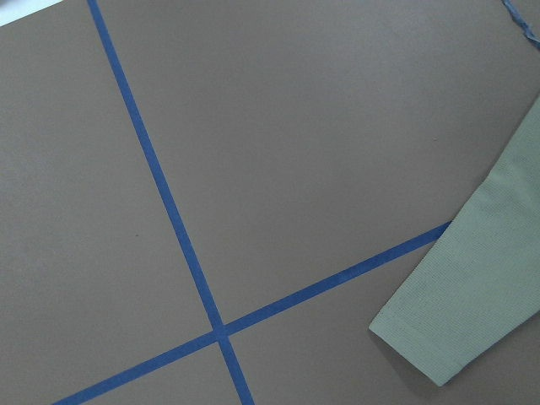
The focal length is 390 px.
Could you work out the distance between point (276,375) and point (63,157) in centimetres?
29.2 centimetres

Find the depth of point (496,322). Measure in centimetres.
33.4 centimetres

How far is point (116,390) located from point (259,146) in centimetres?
25.4 centimetres

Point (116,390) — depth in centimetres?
33.8 centimetres

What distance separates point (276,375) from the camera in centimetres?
33.6 centimetres

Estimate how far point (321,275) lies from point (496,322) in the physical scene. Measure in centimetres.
15.3 centimetres

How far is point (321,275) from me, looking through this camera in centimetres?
35.3 centimetres

